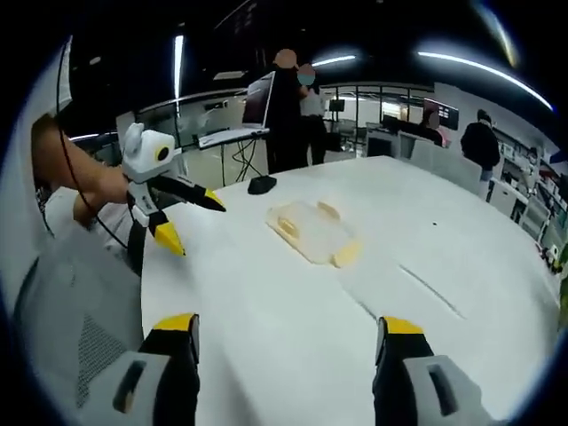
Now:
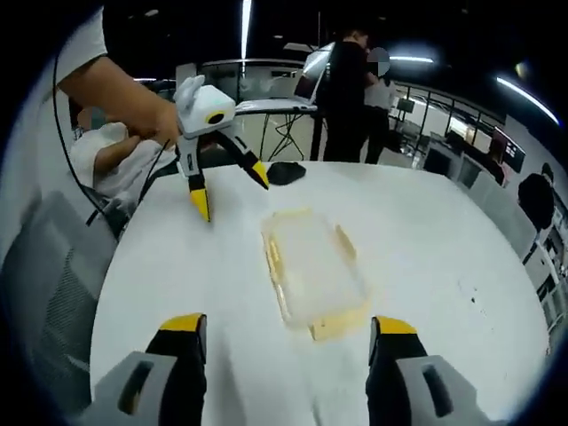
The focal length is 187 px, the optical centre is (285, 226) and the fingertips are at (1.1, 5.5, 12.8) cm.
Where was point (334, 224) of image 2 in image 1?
[315, 203]
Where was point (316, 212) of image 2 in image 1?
[298, 201]
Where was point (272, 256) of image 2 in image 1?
[286, 228]
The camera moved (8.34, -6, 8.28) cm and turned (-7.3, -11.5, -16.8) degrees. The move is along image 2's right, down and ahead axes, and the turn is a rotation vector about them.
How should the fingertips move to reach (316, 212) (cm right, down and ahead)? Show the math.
In image 1: (298, 201)
Lens distortion: small
With the camera's turn undone = (298, 201) rotated by (7.3, 11.5, 16.8) degrees = (348, 186)
Shift in x = 348 - 316 = 32 px
Pixels from centre = 348 - 285 = 63 px
Depth = (focal length · move right - pixels from centre · move ahead) / shift = (187 · 8.34 - 63 · 8.28) / 32 = (1559.58 - 521.64) / 32 = 1037.94 / 32 = 32.4 cm
Right of the camera = (x - centre x) · depth / focal length = (316 - 285) · 32.4 / 187 = 5.4 cm
Down from the camera = (y - centre y) · depth / focal length = (212 - 226) · 32.4 / 187 = -2.4 cm
Offset = (right, down, depth) - fingertips = (5.4, -2.4, 32.4) - (1.1, 5.5, 12.8) = (4.3, -7.9, 19.6) cm
Between the fingers? no
